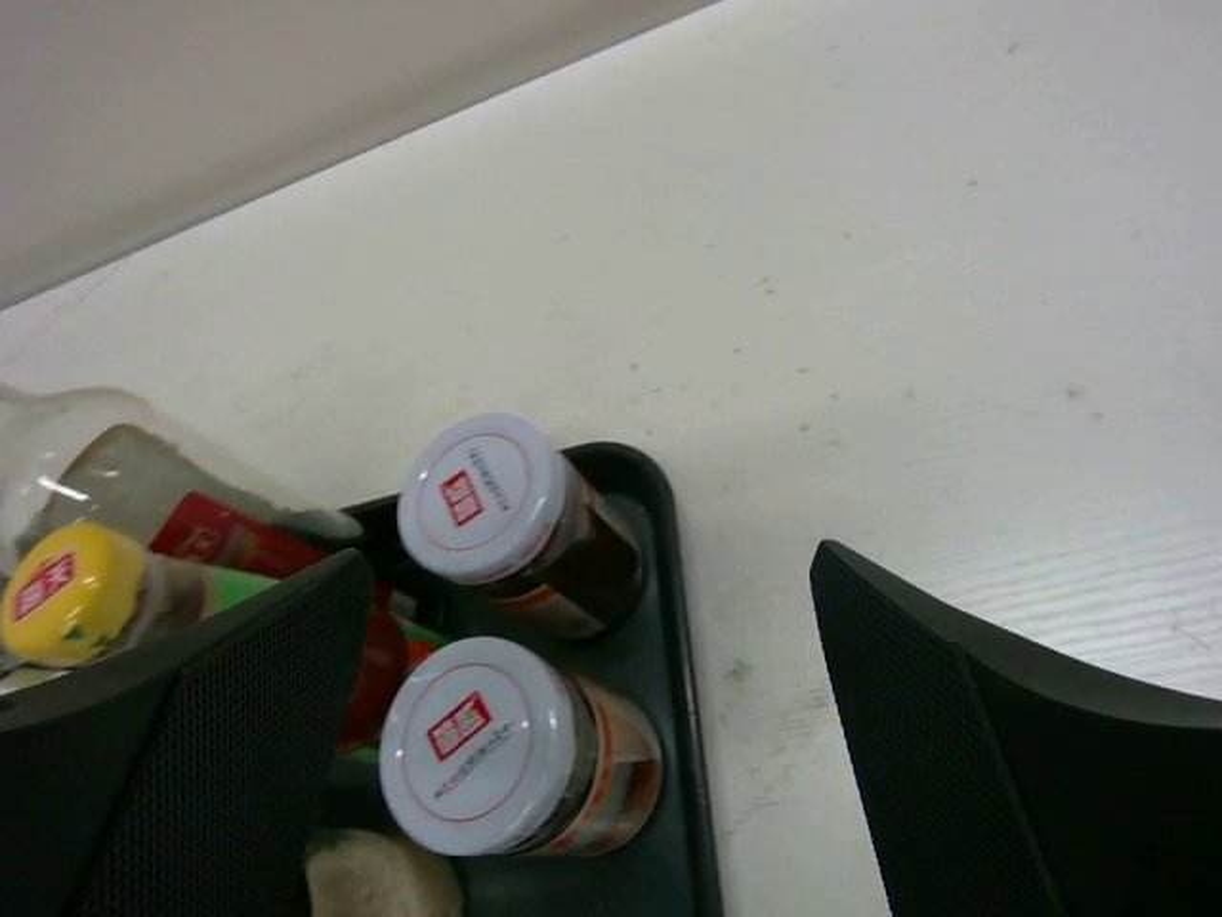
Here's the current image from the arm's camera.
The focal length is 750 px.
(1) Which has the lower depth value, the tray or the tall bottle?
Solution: The tall bottle.
